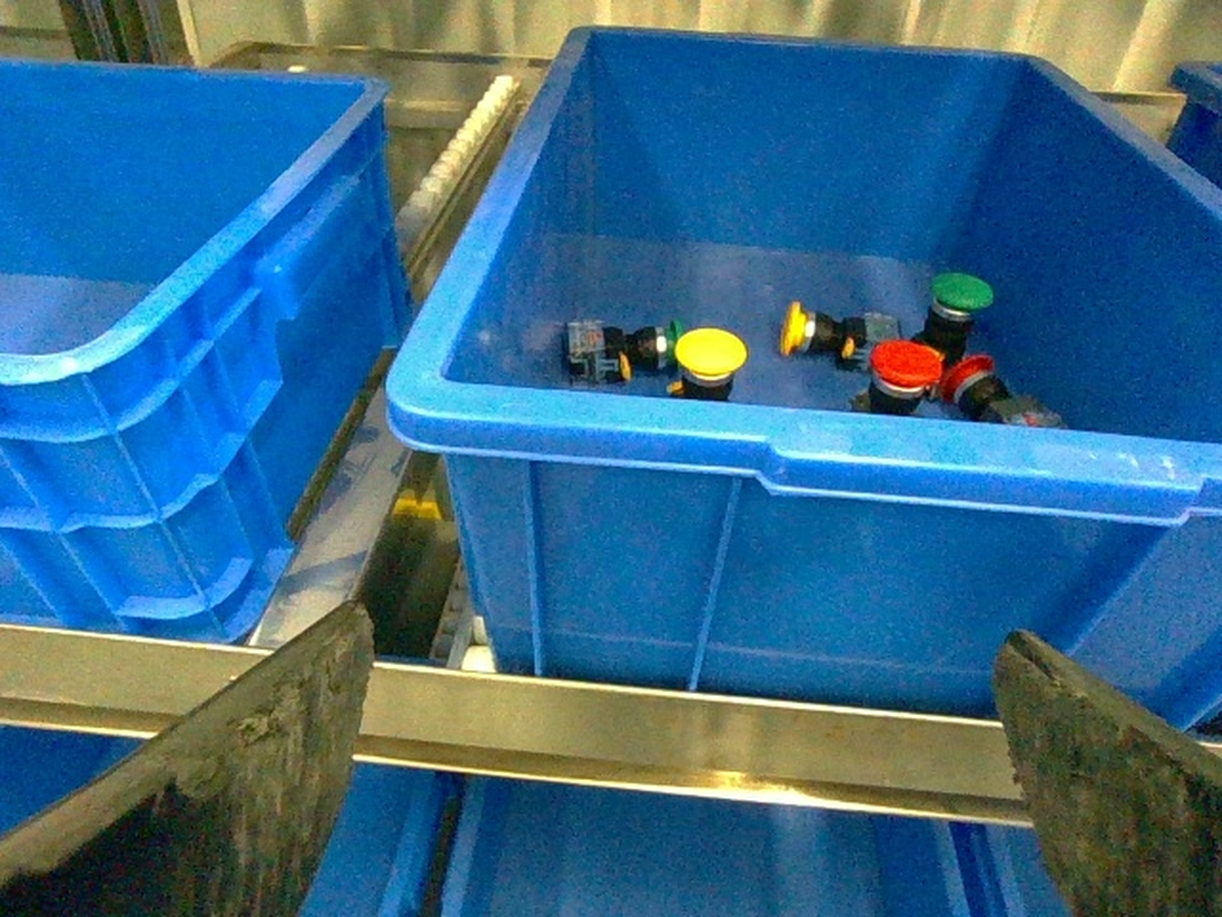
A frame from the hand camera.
1. Depth estimate for the green-capped button at pixel x=961, y=291, please.
(1) 839 mm
(2) 522 mm
(2) 522 mm
2. What width must the gripper clear to close on the yellow button at pixel x=707, y=352?
(1) 42 mm
(2) 24 mm
(3) 75 mm
(1) 42 mm
3. In the real world, how wide is the red button at pixel x=905, y=363?
(1) 7 mm
(2) 42 mm
(3) 23 mm
(4) 13 mm
(2) 42 mm
